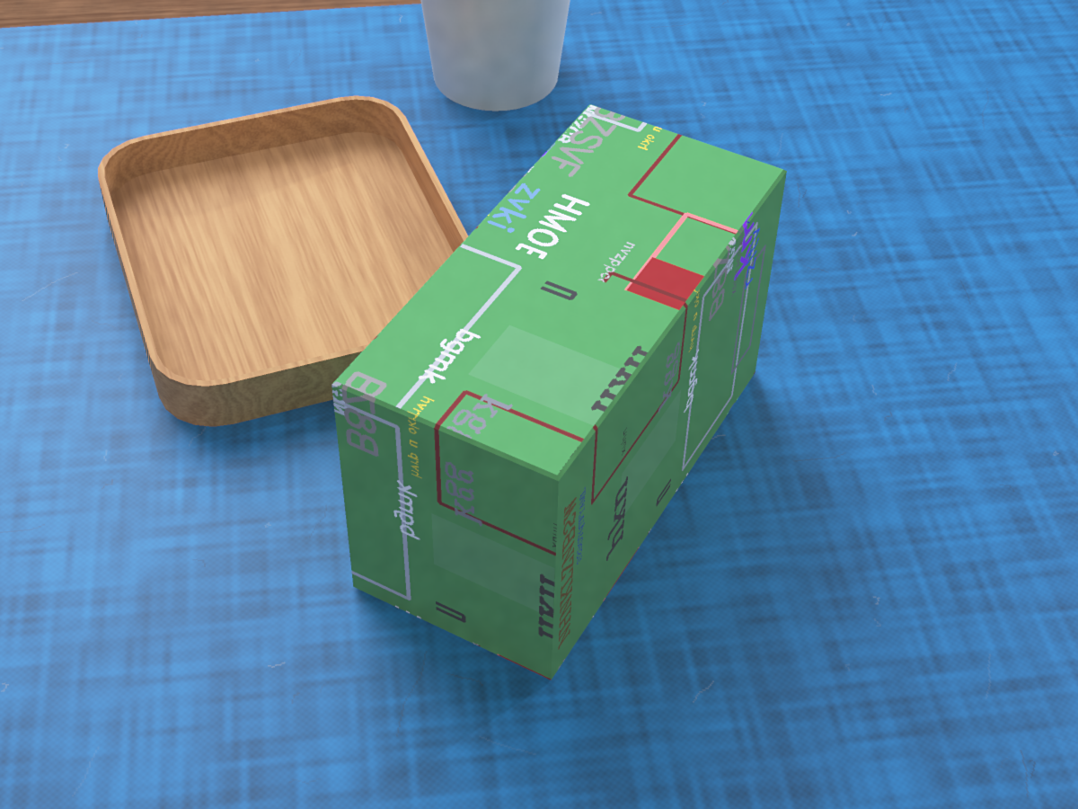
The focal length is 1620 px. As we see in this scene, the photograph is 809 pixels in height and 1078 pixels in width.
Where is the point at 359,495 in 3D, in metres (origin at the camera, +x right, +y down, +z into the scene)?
(-0.044, 0.023, 0.399)

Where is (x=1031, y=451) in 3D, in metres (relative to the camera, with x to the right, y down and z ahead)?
(0.143, 0.014, 0.469)

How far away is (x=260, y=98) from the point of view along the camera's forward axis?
58.4 cm

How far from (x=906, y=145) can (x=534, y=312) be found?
9.14 inches

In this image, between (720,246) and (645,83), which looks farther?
(645,83)

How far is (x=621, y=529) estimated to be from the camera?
0.417 meters

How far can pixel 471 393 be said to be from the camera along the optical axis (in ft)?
1.222

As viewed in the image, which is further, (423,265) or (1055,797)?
(423,265)

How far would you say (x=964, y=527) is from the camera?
1.471ft

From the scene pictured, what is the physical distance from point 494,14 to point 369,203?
7.8 cm

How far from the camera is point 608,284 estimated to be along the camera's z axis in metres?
0.400

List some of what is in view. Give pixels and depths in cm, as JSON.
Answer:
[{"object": "tray", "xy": [272, 249], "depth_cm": 52.1}]

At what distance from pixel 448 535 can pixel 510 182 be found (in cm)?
19.5

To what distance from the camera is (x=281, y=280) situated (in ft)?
1.676

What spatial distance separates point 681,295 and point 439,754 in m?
0.127

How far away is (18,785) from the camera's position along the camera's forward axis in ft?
1.270

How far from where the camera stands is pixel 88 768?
39.0 centimetres

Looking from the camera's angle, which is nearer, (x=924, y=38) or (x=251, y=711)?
(x=251, y=711)
